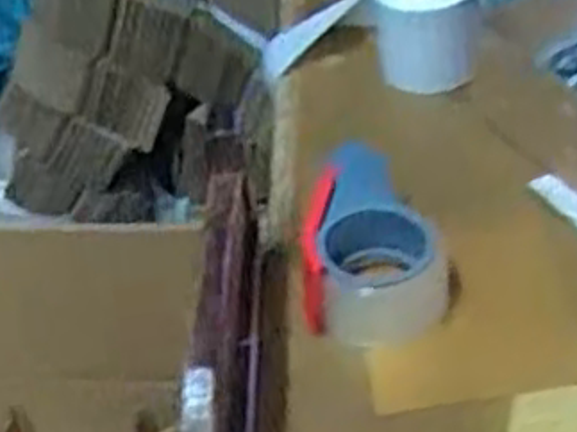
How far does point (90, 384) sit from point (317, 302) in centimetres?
43.1

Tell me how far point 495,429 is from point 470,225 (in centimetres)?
24.0

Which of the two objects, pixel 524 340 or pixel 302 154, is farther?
pixel 302 154

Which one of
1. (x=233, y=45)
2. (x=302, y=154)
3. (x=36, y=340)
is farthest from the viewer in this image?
(x=233, y=45)

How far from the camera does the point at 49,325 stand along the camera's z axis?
104.3 cm

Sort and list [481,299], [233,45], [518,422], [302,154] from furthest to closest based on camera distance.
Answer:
[233,45] > [302,154] > [481,299] > [518,422]

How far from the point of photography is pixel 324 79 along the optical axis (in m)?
1.006

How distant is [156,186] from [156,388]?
0.509 meters

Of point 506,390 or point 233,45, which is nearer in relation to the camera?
point 506,390

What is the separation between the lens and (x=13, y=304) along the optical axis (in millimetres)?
1032

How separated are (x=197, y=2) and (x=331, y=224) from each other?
62.6 cm

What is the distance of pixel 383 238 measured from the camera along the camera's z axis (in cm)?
76.6

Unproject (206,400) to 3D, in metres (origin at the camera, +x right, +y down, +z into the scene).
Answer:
(-0.043, 0.098, 0.587)

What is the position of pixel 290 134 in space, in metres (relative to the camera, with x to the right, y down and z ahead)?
(0.002, -0.070, 0.962)

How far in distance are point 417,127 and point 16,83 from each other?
2.597 ft

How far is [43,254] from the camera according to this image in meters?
0.983

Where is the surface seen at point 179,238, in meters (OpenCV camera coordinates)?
(-0.091, 0.019, 0.939)

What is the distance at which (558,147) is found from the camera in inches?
32.77

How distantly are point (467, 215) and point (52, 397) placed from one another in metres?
0.467

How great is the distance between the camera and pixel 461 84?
96.6 cm

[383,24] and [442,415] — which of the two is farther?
[383,24]

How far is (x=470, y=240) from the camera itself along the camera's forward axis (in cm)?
82.3

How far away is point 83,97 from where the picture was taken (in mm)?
1480
